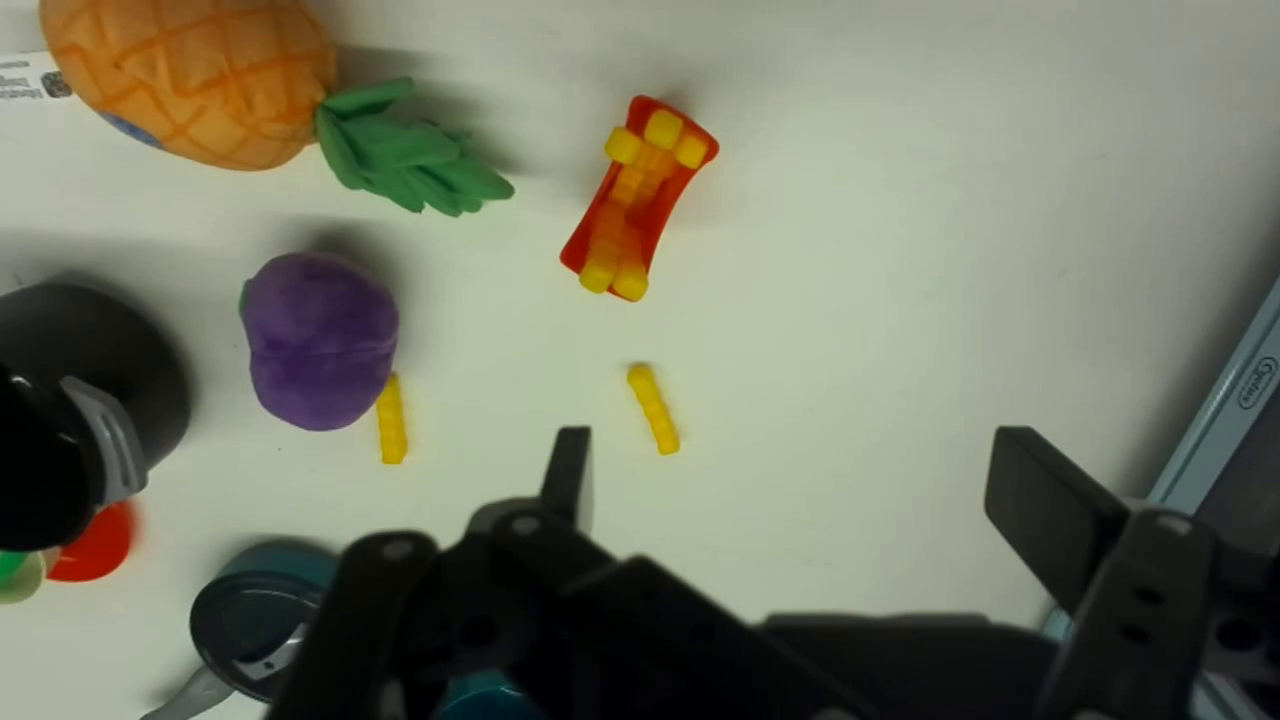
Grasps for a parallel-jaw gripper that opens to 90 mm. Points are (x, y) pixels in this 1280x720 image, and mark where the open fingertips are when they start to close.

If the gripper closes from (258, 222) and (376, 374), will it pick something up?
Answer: No

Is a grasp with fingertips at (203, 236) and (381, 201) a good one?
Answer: No

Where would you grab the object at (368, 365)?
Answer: [[228, 305], [403, 385]]

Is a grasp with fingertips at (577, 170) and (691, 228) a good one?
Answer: Yes

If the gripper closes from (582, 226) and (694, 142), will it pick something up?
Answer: No

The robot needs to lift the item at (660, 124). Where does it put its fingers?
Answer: [[575, 165], [696, 220]]

